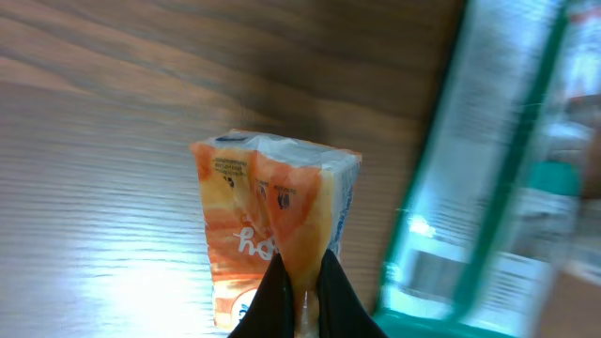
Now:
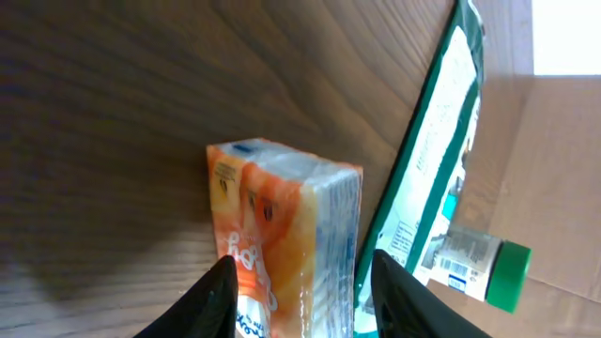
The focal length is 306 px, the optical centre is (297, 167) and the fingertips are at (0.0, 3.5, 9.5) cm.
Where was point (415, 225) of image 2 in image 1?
[472, 202]
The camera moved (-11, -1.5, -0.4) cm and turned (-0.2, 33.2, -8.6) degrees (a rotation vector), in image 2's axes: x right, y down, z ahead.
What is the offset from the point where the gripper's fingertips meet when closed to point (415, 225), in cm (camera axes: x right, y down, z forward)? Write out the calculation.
Same point in image 1: (472, 202)
Lens distortion: small
Corrected for the turn = (472, 202) rotated by (0.2, -33.2, 8.6) degrees = (273, 207)
Disparity in x = 273 - 415 = -142 px
Pixels from centre = 273 - 297 = -24 px
Depth = (focal length * move right - pixels from centre * move ahead) / disparity = (306 * (-11) - (-24) * (-0.4)) / (-142) = (-3366 - 9.6) / (-142) = -3375.6 / (-142) = 23.8 cm
Right of the camera = (x - centre x) * depth / focal length = (415 - 297) * 23.8 / 306 = 9.2 cm
Down from the camera = (y - centre y) * depth / focal length = (225 - 167) * 23.8 / 306 = 4.5 cm
Offset = (right, down, depth) - fingertips = (9.2, 4.5, 23.8) - (0.0, 3.5, 9.5) = (9.2, 1.0, 14.3) cm
If I closed now, would that point be between the fingertips? no
